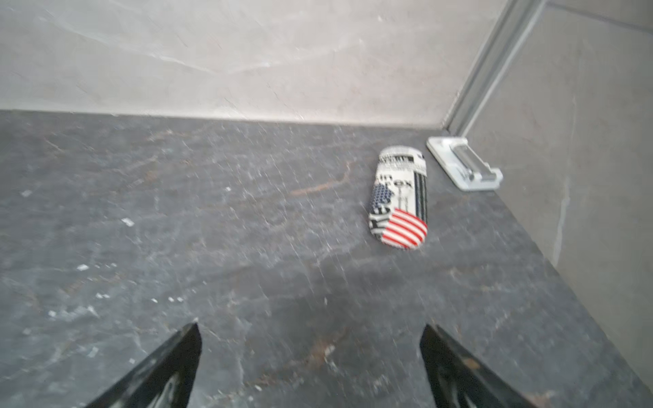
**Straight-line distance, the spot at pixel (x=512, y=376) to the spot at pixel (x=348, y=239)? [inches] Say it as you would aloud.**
seven inches

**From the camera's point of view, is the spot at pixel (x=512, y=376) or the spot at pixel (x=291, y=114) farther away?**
the spot at pixel (x=291, y=114)

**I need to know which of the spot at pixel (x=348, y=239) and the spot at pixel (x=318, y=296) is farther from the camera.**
the spot at pixel (x=348, y=239)

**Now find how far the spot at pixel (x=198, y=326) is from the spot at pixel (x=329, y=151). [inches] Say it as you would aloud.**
ten inches

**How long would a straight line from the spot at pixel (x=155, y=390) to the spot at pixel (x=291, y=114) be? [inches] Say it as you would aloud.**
fifteen inches

